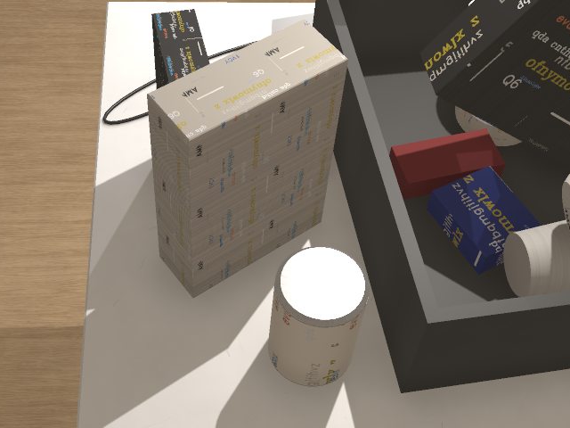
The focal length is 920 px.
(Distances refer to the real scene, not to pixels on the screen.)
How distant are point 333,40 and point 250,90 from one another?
8.89 inches

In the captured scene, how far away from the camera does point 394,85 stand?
99.7 cm

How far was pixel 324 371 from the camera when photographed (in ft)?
2.48

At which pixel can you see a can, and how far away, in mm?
[316, 315], 697 mm

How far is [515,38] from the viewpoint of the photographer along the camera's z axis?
77.0cm

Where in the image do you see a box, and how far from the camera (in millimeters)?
(479,216), 861 millimeters

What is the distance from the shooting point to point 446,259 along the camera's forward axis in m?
0.87

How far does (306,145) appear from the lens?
2.506ft

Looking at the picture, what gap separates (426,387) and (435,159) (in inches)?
9.27

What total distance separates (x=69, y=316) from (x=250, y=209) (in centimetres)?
89.9

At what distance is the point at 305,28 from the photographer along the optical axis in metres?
0.73

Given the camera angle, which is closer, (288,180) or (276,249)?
(288,180)

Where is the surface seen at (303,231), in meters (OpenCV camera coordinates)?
(0.017, 0.016, 0.873)

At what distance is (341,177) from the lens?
36.03 inches

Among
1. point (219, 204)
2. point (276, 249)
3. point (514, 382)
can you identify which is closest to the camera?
point (219, 204)

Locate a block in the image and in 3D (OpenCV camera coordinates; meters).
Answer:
(443,160), at (0.155, -0.052, 0.903)

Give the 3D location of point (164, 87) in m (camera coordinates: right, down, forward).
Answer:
(-0.089, -0.093, 0.680)

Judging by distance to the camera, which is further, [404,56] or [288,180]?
[404,56]

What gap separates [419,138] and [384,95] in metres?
0.07

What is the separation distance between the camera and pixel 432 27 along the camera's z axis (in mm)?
989
